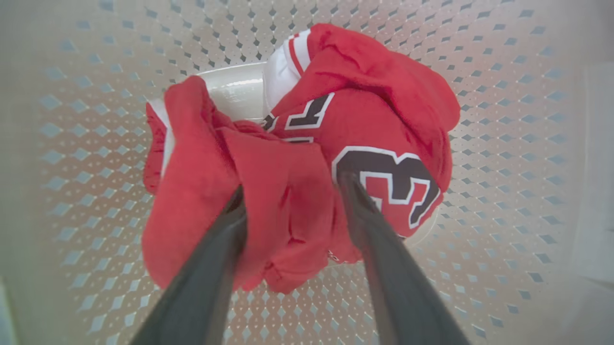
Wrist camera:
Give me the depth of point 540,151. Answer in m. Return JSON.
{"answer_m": 0.158}
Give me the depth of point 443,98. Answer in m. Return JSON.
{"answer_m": 0.177}
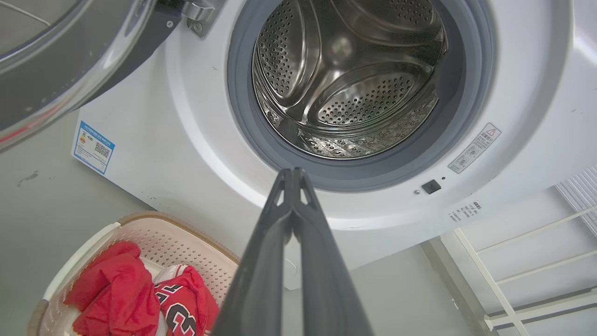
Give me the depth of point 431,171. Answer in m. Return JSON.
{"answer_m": 0.366}
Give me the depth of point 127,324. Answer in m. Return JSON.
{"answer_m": 0.312}
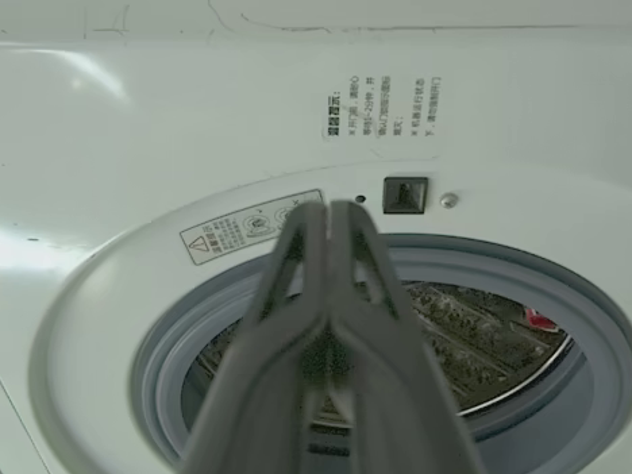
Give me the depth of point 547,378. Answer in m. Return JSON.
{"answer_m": 0.581}
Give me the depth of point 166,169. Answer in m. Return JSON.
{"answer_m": 0.304}
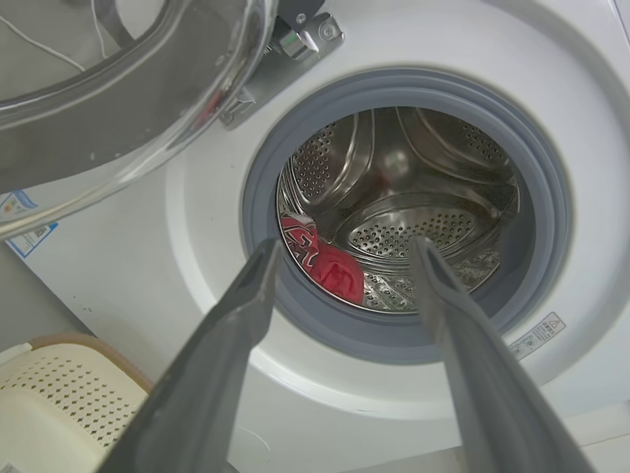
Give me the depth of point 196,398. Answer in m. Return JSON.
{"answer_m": 0.065}
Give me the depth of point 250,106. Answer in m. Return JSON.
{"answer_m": 0.325}
